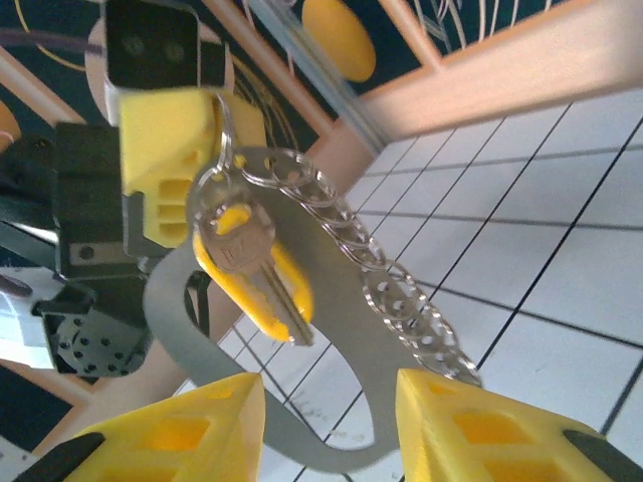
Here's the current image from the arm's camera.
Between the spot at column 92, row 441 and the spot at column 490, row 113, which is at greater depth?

Probably the spot at column 490, row 113.

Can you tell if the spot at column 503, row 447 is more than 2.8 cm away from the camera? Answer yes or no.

Yes.

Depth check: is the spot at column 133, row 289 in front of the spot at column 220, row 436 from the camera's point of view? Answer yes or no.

No.

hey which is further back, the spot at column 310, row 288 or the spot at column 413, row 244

The spot at column 413, row 244 sits farther back.

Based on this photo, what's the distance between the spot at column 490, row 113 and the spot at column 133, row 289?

roughly 58.1 cm

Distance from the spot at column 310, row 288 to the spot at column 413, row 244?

Around 41.9 cm.

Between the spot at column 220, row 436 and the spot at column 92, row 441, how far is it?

It comes to 2.0 cm.

